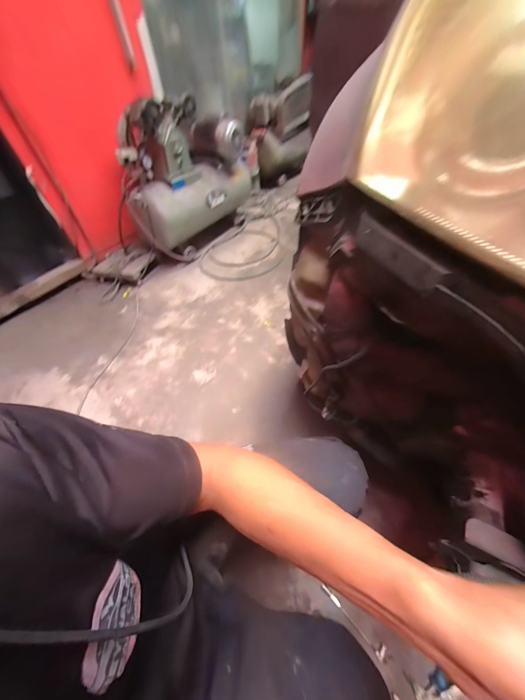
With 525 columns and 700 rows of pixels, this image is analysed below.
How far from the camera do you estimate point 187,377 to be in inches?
42.14

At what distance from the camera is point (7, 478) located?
0.550 ft

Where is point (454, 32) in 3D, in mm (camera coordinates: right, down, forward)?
(162, -268, 215)

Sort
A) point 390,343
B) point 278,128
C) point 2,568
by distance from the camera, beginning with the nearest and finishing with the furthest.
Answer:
1. point 2,568
2. point 390,343
3. point 278,128

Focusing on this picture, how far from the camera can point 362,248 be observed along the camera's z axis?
31.2cm

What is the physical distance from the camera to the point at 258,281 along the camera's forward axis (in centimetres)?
151.5

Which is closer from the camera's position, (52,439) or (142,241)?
(52,439)

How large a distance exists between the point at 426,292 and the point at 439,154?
0.149 metres

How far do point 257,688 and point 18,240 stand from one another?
6.133ft

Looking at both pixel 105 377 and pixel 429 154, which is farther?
pixel 105 377

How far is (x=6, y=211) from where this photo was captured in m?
1.256

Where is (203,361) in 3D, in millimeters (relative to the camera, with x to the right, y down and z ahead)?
(-265, 50, 1138)

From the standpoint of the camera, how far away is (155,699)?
9.57 inches

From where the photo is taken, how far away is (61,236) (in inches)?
57.17

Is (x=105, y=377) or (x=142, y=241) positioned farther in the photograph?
(x=142, y=241)

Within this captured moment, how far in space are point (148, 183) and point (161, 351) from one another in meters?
0.912

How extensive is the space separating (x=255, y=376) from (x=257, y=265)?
816mm

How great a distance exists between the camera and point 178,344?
3.892 ft

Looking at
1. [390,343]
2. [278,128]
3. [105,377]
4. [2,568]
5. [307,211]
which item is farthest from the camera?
[278,128]

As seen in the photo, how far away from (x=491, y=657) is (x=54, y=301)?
1.876 meters

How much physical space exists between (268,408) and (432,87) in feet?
2.893

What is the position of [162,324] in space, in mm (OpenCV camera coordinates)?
(-512, -133, 1306)

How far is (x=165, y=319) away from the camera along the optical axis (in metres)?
1.320
